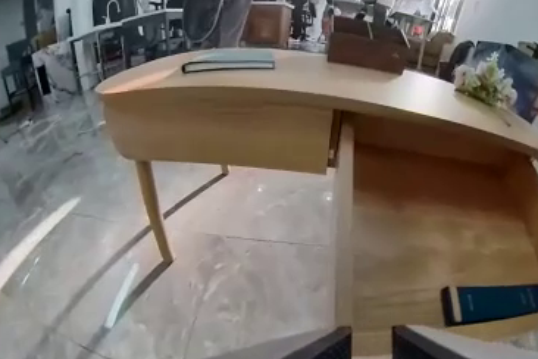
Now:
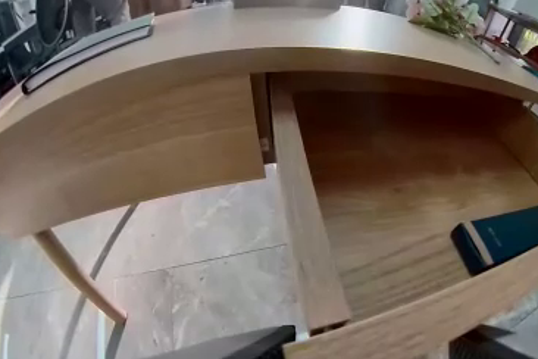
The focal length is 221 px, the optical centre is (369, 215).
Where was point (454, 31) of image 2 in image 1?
[490, 101]
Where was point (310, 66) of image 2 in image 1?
[368, 111]
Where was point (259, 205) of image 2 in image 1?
[310, 212]
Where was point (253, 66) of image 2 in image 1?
[336, 106]
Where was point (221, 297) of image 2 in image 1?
[257, 269]
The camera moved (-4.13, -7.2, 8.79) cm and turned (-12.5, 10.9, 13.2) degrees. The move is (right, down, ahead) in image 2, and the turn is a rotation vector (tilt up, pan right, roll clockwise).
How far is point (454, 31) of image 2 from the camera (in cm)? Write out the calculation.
Same point in image 1: (490, 101)
Lens distortion: too large to triangulate
Depth ≈ 36.2 cm
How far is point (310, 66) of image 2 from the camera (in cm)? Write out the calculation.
Same point in image 1: (368, 111)
Lens distortion: too large to triangulate
Depth ≈ 11.9 cm
